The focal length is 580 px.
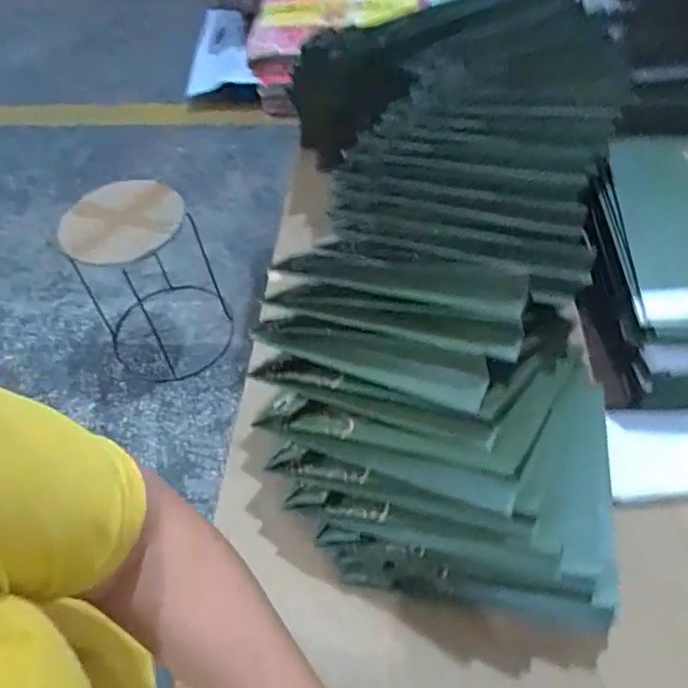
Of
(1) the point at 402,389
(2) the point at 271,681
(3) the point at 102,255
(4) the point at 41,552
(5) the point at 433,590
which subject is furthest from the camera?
(3) the point at 102,255

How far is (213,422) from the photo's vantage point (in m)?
1.450

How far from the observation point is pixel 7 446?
25.8 cm

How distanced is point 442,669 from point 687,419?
0.391 m

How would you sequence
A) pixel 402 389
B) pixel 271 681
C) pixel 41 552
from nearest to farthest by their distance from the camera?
pixel 41 552, pixel 271 681, pixel 402 389

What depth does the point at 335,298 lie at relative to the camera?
56.3 cm

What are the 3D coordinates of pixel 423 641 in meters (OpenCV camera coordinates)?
(0.077, 0.286, 0.554)

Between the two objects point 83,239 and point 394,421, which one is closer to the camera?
point 394,421

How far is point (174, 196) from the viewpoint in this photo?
125.8 centimetres

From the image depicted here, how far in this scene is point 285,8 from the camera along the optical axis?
0.991 m

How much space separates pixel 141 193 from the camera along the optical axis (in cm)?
129.8

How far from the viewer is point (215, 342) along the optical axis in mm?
1550

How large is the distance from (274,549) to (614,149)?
2.196 feet

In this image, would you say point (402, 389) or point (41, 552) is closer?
point (41, 552)

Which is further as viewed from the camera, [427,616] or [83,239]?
[83,239]

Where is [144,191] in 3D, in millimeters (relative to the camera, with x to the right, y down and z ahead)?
(-448, -344, 1294)

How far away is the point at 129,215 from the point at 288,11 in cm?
54.5

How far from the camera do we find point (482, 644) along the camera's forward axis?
54.9cm

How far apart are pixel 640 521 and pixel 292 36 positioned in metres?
0.854

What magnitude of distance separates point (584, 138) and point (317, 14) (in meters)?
0.611

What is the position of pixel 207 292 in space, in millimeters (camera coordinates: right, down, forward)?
(-389, -148, 1648)

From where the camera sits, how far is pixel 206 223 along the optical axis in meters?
1.781

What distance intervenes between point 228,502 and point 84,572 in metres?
0.361
